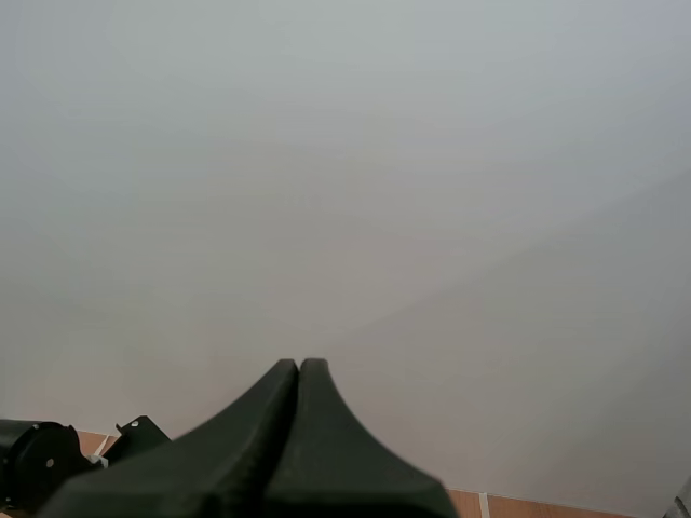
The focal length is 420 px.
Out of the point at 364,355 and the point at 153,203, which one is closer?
the point at 153,203

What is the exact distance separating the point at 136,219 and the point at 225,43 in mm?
228

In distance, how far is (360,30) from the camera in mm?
360

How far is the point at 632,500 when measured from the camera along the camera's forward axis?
60.1 centimetres

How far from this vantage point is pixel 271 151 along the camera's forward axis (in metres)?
0.42

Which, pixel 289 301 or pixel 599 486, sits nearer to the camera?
pixel 289 301

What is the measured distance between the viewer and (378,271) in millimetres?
474

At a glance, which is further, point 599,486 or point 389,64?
point 599,486

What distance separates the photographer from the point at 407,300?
0.49m

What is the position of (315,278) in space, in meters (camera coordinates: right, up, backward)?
(-0.038, -0.018, -0.491)

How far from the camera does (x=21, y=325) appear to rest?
0.61m

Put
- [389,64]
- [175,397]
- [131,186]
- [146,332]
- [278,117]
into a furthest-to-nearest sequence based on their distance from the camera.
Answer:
1. [175,397]
2. [146,332]
3. [131,186]
4. [278,117]
5. [389,64]

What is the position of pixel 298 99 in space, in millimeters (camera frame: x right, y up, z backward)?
(-47, 155, -395)

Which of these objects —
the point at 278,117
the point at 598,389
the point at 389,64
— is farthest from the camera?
the point at 598,389

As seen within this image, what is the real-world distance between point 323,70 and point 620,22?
0.24m

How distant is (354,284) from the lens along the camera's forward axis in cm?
48.6

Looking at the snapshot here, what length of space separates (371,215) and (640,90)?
0.851ft

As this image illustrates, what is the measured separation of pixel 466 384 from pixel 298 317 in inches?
9.19

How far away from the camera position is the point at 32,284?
56.3 cm

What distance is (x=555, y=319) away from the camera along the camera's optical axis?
1.549 feet

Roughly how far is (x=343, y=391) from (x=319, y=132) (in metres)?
0.35

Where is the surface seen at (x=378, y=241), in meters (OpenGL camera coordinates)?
(0.033, 0.024, -0.455)

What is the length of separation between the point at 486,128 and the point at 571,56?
8.6 centimetres
